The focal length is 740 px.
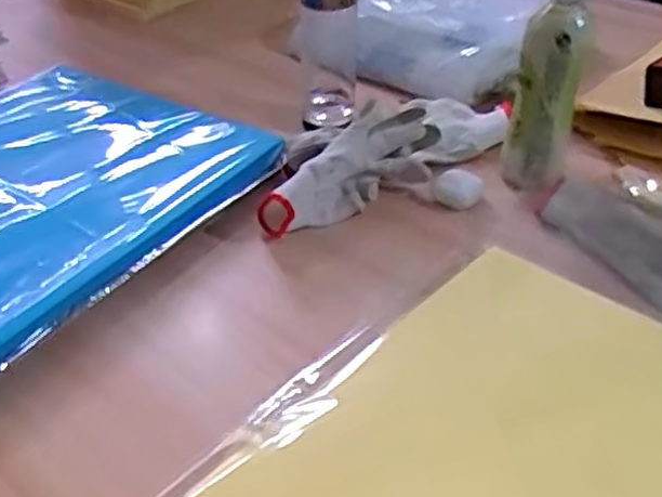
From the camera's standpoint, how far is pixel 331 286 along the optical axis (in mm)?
705

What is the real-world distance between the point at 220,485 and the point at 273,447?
0.049m

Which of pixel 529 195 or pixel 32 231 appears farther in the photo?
pixel 529 195

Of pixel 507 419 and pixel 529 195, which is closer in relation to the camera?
pixel 507 419

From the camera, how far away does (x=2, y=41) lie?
3.474ft

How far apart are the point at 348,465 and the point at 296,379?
104mm

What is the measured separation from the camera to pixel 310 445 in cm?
53.9

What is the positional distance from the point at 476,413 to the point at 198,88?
0.873 metres

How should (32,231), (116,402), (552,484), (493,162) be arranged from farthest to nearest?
1. (493,162)
2. (32,231)
3. (116,402)
4. (552,484)

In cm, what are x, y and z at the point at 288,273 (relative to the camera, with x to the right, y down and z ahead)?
(-4.3, 2.4, 72.3)

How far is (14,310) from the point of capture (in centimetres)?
61.9

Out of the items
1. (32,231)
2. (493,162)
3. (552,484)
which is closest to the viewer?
(552,484)

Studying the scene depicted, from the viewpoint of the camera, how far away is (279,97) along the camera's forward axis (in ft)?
3.520

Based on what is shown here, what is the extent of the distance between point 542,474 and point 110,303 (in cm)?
38.7

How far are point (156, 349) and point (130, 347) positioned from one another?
0.95 inches

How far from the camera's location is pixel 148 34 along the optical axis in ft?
4.062

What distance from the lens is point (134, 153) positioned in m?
0.852

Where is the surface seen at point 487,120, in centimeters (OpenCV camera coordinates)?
(17.8, -14.9, 90.8)

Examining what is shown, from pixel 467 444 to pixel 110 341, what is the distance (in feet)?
1.037

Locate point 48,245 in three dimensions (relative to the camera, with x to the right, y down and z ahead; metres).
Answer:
(-0.274, -0.003, 0.684)

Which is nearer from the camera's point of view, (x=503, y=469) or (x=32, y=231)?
(x=503, y=469)

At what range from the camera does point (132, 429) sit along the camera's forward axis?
57.9 centimetres

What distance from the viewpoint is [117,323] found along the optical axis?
65.7 centimetres
